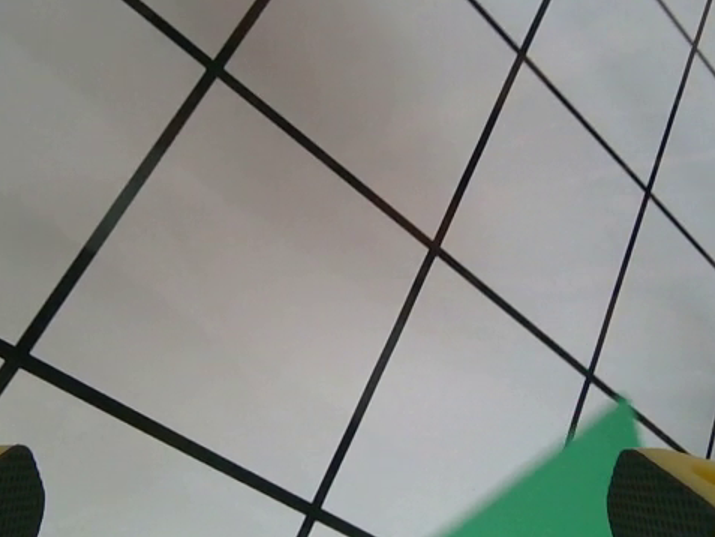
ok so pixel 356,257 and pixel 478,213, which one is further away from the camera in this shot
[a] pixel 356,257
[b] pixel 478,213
[b]
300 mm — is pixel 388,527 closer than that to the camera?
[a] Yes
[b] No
[a]
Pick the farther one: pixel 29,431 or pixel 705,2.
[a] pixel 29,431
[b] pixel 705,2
[b]
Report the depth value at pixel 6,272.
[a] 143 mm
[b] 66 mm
[a]
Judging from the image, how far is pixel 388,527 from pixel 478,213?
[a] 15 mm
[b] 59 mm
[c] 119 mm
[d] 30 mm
[c]
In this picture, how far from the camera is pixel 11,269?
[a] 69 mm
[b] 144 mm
[b]
